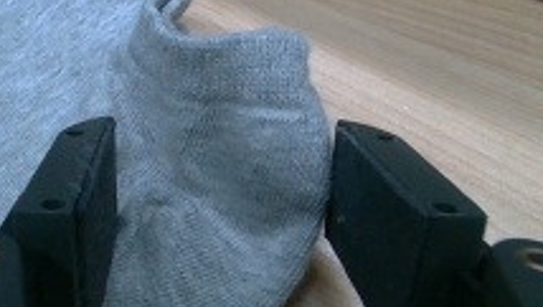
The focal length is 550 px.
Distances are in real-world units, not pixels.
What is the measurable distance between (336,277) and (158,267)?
0.041m

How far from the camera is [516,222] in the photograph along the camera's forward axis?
0.412 feet

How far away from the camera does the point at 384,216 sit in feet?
0.264

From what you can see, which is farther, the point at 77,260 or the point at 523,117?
the point at 523,117

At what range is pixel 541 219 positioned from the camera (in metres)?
0.126

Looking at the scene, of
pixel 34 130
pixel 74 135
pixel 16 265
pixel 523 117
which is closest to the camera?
pixel 16 265

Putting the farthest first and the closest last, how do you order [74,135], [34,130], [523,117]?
[523,117] > [34,130] > [74,135]

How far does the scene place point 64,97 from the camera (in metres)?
0.120

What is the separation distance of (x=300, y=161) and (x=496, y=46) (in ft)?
0.276

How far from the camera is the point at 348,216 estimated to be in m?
0.091

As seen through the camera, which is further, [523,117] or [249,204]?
[523,117]

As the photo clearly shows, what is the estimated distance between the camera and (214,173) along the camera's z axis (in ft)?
0.319

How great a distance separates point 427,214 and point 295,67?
33 mm

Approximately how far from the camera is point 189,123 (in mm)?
98

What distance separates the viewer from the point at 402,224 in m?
0.076

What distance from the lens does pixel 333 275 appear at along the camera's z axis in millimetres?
118

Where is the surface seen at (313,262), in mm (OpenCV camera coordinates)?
(8, 23, 118)

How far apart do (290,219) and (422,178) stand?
0.98 inches

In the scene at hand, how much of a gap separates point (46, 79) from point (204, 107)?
0.051 m

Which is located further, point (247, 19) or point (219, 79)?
point (247, 19)

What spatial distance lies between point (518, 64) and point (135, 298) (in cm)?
11.2

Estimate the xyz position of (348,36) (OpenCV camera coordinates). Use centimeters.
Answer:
(2.0, -3.2, 15.5)

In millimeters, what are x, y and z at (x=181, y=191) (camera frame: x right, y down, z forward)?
(-17, 7, 100)
